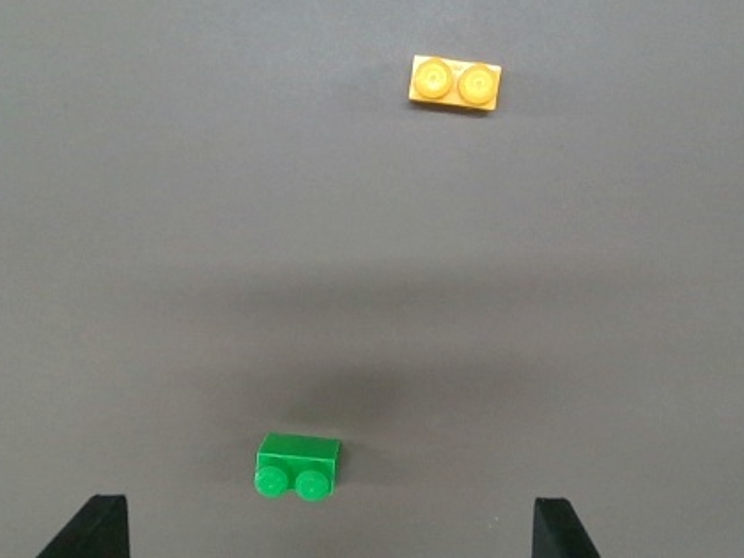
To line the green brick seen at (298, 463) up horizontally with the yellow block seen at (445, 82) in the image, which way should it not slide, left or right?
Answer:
Left
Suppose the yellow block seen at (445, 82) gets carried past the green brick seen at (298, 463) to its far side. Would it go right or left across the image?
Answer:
Left
